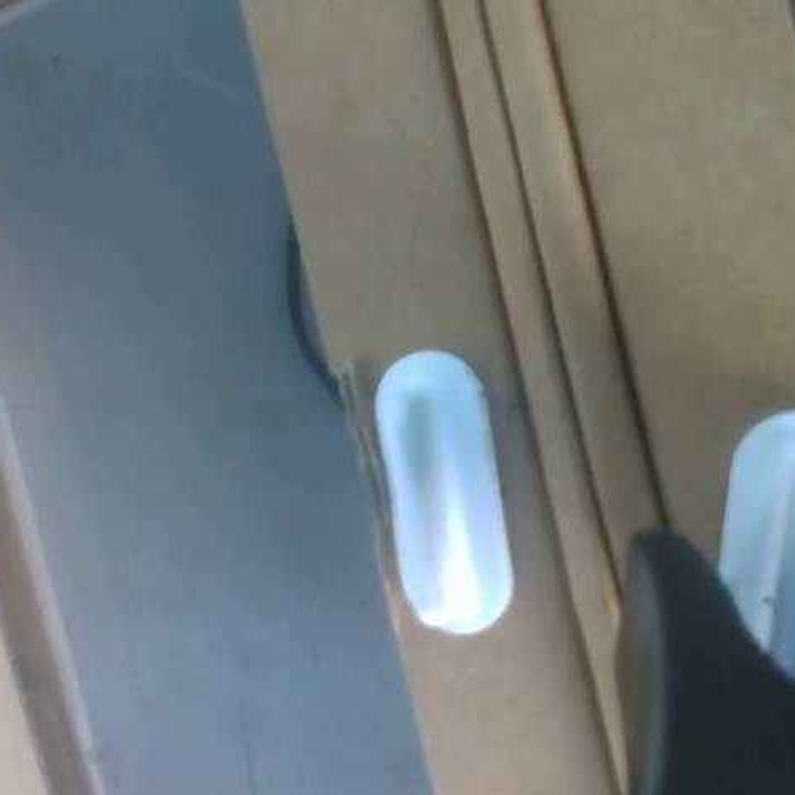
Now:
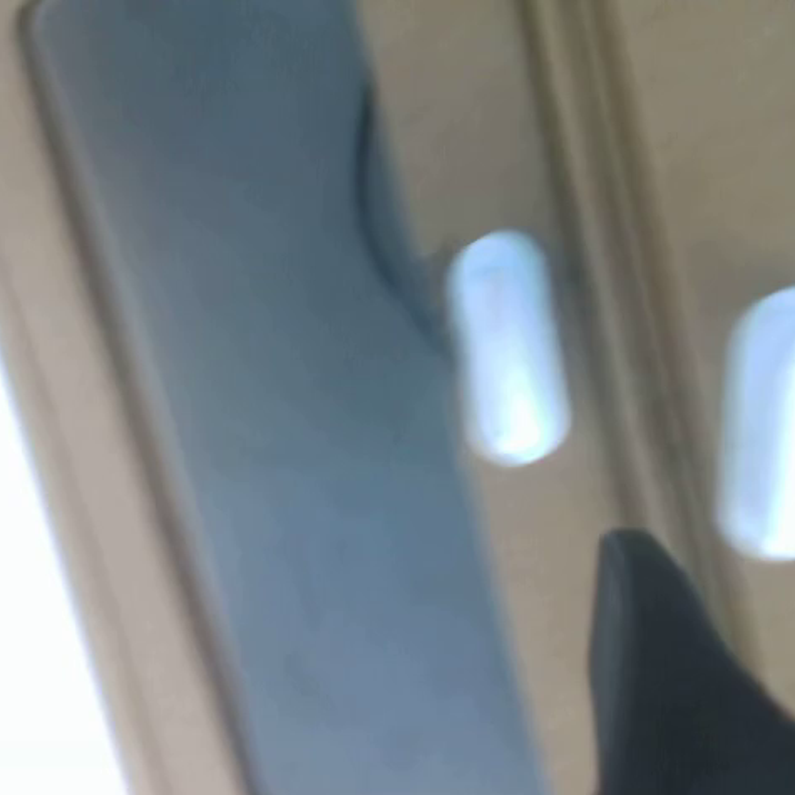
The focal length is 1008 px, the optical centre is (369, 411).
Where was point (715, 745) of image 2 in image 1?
on the gripper
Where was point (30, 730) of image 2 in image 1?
out of view
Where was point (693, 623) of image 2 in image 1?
on the gripper
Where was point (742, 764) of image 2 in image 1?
on the gripper
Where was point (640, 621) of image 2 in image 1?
on the gripper
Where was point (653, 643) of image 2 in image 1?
on the gripper
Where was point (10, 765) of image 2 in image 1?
out of view
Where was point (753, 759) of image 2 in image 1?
on the gripper
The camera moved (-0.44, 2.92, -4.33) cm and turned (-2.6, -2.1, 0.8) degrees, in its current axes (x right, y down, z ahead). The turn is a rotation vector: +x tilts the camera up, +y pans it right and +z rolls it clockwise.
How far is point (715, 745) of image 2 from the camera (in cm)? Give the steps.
In image 1: it moves with the camera, so can't triangulate
Depth ≈ 7.1 cm
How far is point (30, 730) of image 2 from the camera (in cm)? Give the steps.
In image 1: out of view, so can't triangulate
Depth ≈ 24.0 cm
